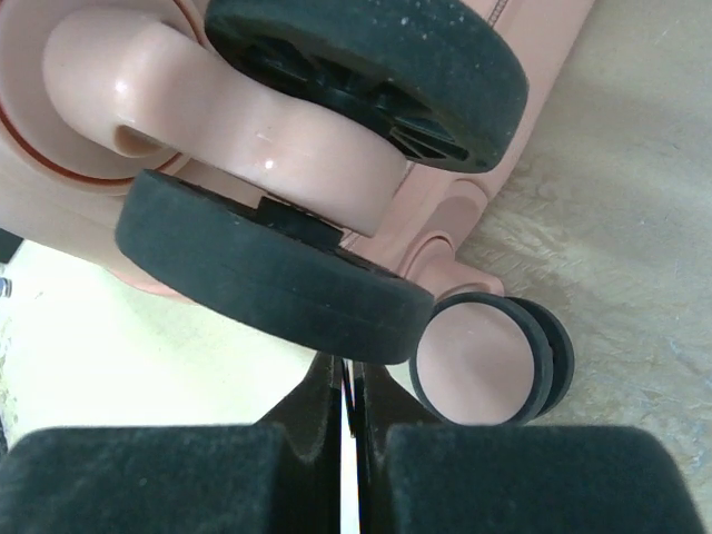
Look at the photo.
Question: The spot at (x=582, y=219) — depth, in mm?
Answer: 226 mm

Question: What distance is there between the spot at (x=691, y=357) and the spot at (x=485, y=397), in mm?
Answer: 86 mm

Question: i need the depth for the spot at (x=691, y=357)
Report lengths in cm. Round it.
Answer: 19 cm

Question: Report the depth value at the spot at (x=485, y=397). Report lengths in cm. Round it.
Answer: 18 cm

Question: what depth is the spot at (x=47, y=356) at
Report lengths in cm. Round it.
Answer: 42 cm

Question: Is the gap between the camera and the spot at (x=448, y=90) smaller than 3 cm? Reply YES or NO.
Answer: NO

